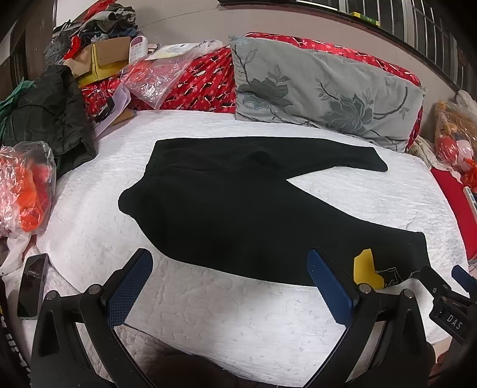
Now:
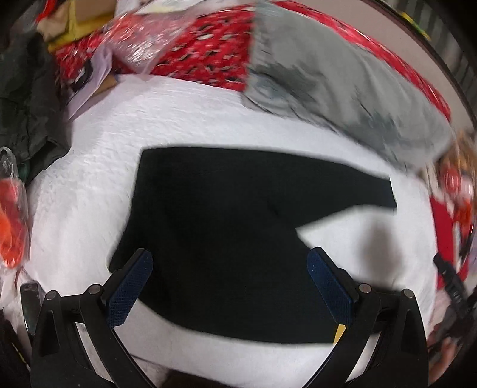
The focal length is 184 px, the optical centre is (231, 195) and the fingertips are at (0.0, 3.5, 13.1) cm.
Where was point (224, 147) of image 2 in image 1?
[220, 137]
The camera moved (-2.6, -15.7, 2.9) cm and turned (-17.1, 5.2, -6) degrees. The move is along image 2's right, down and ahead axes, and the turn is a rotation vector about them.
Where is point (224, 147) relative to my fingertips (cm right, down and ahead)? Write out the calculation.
Match in image 1: (220, 137)
Lens distortion: small
With the camera's turn undone = (220, 137) rotated by (17.1, -5.2, 6) degrees = (210, 65)
Parallax in y = 65 - 147 = -82 px
Pixels from centre = 65 - 195 = -130 px
Depth = (focal length × move down - pixels from centre × move ahead) / parallax = (184 × (-15.7) - (-130) × 2.9) / (-82) = (-2888.8 - (-377)) / (-82) = -2511.8 / (-82) = 30.6 cm
Right of the camera ≈ -1.2 cm
Down from the camera ≈ -8.2 cm
From the fingertips = (right, down, depth) - fingertips = (-1.2, -8.2, 30.6) - (0.0, 3.5, 13.1) = (-1.2, -11.7, 17.5) cm
Is that point where the fingertips would close? no
